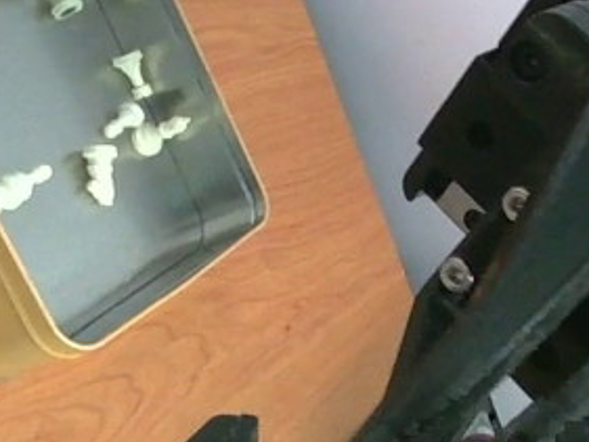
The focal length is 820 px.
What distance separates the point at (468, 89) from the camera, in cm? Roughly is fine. 16 cm
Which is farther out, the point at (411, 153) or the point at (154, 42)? The point at (411, 153)
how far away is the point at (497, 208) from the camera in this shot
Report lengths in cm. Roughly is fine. 16 cm
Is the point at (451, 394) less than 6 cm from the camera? No
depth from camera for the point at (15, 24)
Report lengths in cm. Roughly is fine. 45 cm
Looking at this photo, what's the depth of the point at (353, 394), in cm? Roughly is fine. 61 cm
